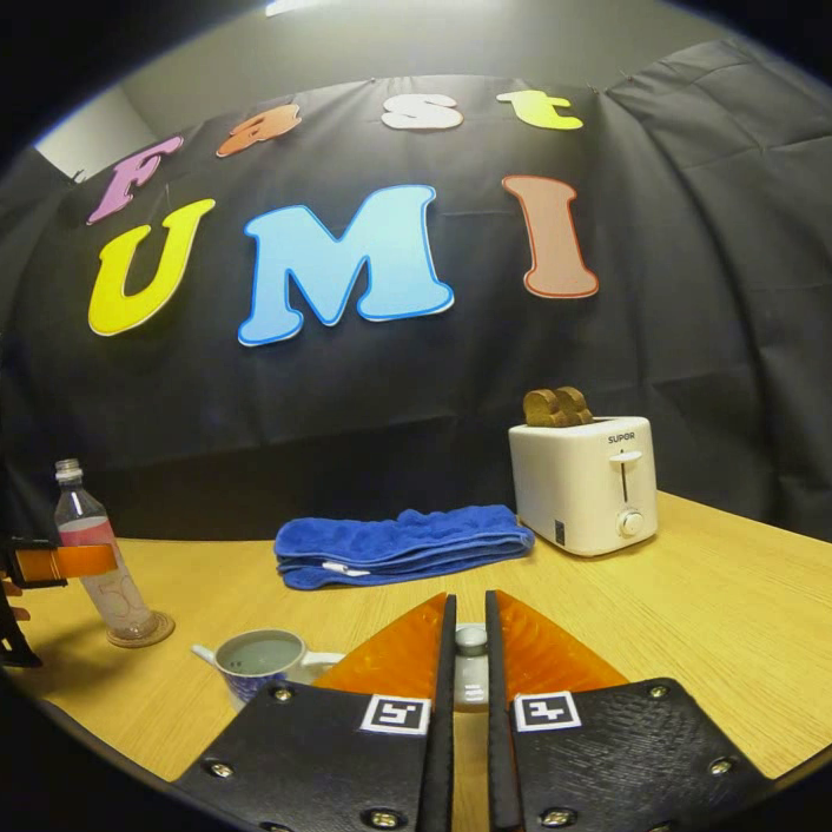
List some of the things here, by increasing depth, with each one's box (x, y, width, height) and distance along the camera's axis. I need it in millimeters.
- white toaster: [508, 417, 150, 138]; 396 mm
- blue towel: [275, 504, 259, 85]; 447 mm
- colorful letter cutout: [238, 185, 216, 161]; 613 mm
- colorful letter cutout: [502, 176, 97, 122]; 666 mm

